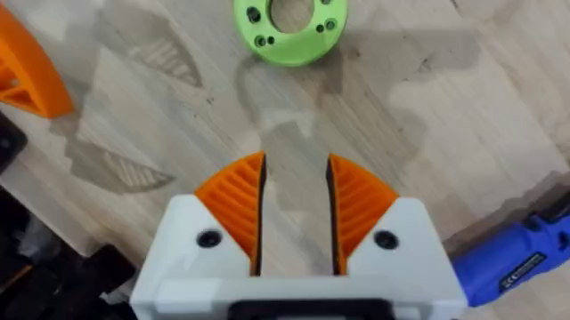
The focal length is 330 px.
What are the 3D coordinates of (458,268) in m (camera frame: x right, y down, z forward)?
(0.160, 0.107, 0.307)

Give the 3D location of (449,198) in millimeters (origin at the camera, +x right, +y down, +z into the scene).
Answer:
(154, 42, 312)

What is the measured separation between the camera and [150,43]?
0.918ft

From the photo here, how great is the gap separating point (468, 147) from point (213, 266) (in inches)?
10.62

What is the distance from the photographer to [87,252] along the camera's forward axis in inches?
14.10

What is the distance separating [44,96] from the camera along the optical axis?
138 mm

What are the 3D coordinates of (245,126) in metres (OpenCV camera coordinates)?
(-0.040, -0.027, 0.300)

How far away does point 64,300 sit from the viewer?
1.031 ft

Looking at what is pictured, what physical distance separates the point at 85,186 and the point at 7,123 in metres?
0.089

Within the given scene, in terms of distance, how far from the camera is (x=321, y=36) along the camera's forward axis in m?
0.253

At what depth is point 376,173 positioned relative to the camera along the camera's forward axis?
30.8 cm

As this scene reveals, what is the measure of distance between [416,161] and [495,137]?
0.071 meters

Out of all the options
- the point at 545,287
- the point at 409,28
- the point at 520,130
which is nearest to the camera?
the point at 409,28

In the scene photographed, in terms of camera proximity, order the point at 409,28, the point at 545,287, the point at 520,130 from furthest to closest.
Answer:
1. the point at 545,287
2. the point at 520,130
3. the point at 409,28

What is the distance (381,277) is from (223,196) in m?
0.070

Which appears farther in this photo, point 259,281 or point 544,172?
point 544,172

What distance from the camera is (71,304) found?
312 mm

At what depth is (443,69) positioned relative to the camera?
10.74 inches

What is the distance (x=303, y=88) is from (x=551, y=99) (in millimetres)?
211

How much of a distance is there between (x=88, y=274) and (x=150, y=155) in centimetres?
13.3

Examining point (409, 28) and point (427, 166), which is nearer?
point (409, 28)

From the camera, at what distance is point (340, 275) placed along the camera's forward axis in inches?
4.21
